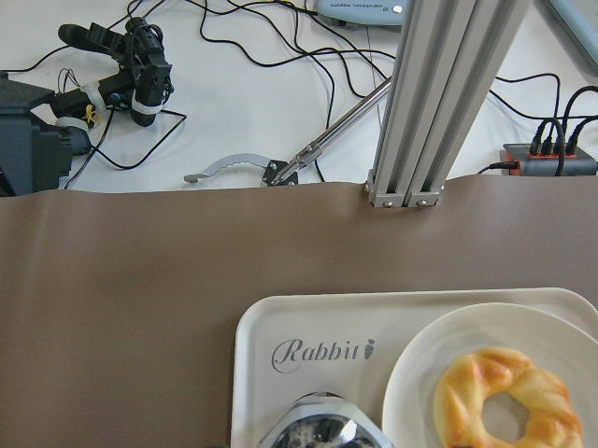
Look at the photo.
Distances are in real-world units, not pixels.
A straight line from the point at (347,386) to the point at (269,232) would be 15.7cm long.
Looking through the camera, the point at (347,386) is about 35.1cm away.
Of the pair the point at (245,35) and the point at (109,306), the one farther out is the point at (245,35).
Comparing the point at (148,428) and the point at (269,232), the more distant object is the point at (269,232).
As the crow flies, the point at (573,279) to the point at (537,308) is 4.8cm.
